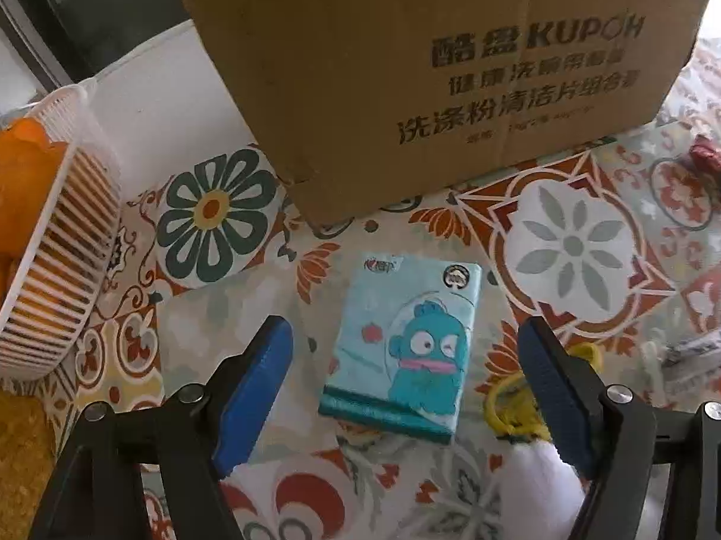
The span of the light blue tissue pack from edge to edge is 50 mm.
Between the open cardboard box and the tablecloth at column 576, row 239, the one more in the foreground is the open cardboard box.
